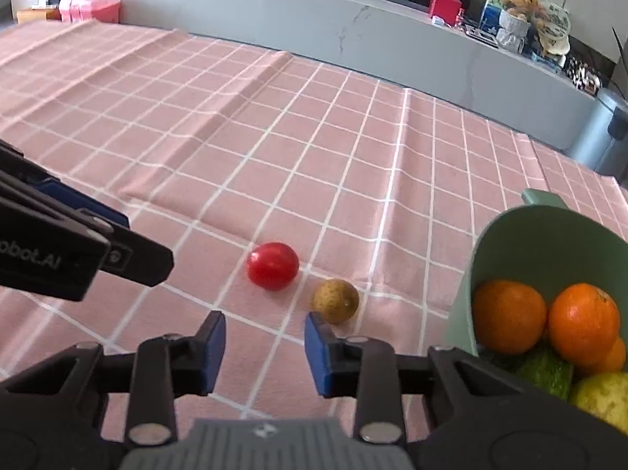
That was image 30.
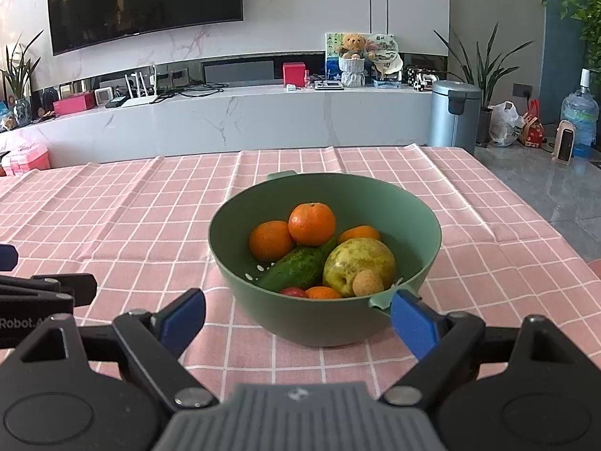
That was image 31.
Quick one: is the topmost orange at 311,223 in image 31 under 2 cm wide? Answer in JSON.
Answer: {"result": false}
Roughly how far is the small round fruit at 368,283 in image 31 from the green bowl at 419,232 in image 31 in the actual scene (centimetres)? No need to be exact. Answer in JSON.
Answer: {"result_cm": 9}
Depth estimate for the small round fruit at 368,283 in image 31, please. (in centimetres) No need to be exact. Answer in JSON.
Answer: {"result_cm": 26}
